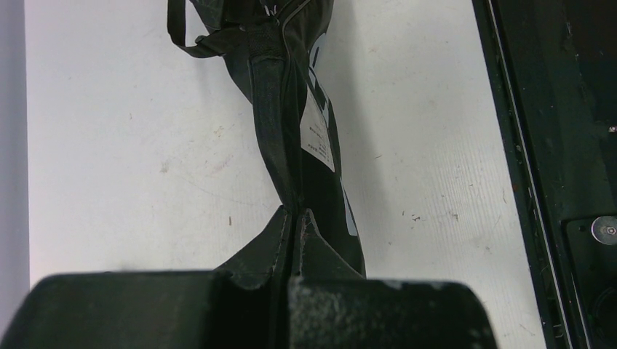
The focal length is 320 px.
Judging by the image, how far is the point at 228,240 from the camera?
0.423 metres

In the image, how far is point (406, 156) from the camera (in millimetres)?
381

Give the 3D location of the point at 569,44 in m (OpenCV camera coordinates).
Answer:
(0.295, -0.151, 0.350)

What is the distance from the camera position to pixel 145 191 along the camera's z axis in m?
0.459

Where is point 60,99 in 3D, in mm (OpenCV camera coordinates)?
(-405, -129, 512)

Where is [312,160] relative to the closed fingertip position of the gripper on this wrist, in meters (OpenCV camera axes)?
(0.008, -0.027, 0.018)

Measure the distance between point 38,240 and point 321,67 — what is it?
51.8 cm

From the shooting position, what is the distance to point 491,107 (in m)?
0.364

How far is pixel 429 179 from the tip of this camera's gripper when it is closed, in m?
0.270

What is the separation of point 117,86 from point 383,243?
46.0 cm

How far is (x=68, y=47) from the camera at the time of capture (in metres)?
0.518

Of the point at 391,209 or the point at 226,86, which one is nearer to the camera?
the point at 391,209

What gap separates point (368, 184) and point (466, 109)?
145 mm

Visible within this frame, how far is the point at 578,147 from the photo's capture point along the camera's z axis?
0.339 metres

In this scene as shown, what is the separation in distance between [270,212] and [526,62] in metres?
0.355

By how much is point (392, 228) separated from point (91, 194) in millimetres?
449

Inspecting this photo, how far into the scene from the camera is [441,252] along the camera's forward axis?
362 mm

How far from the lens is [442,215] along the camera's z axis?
0.366 meters

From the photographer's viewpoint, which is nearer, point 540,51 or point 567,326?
point 567,326

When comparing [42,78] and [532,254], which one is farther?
[42,78]

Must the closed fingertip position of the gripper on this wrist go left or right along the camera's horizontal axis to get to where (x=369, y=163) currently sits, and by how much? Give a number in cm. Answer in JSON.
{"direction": "right", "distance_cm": 8.3}

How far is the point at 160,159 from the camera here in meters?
0.459

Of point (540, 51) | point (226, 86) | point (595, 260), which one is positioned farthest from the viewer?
point (226, 86)

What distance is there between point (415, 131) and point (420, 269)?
0.538 ft

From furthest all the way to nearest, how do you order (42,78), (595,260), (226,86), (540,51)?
(42,78) → (226,86) → (540,51) → (595,260)

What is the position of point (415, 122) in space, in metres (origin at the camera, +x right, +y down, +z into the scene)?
(0.132, -0.068, 0.382)

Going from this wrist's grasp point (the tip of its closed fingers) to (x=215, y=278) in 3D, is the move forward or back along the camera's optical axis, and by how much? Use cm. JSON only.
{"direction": "back", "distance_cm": 11.2}
